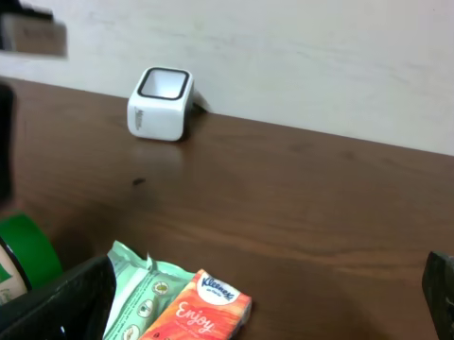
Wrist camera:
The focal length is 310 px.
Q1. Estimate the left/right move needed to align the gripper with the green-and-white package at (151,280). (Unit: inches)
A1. 3.5 in to the left

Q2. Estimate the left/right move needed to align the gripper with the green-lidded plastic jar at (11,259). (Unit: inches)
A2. 6.6 in to the left

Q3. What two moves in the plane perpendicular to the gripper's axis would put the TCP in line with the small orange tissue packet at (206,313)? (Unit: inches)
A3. 1.6 in to the left / 4.5 in down

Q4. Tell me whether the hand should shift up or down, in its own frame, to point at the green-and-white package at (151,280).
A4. down

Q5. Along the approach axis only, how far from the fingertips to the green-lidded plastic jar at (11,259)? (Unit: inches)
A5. 3.4 in

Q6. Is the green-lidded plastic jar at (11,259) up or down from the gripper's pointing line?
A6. down

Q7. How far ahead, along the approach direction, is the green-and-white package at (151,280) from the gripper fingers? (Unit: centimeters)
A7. 10.9 cm

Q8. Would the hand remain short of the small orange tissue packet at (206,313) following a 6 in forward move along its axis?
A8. no

